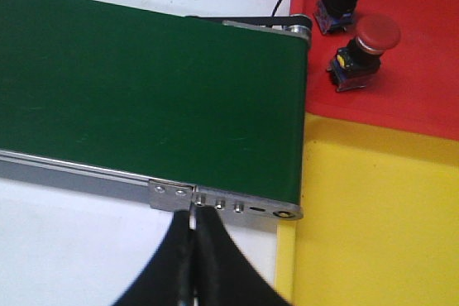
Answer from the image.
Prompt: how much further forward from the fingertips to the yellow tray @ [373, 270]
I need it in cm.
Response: 18.1 centimeters

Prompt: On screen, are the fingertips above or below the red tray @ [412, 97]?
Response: below

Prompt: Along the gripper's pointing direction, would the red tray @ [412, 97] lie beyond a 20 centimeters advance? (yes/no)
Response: yes

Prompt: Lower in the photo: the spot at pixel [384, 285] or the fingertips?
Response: the spot at pixel [384, 285]

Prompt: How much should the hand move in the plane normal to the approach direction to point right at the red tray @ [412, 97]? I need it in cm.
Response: right by 22.0 centimeters, then down by 4.5 centimeters

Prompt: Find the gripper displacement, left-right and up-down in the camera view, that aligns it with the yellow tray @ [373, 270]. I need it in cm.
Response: right by 14.6 centimeters, then down by 15.8 centimeters

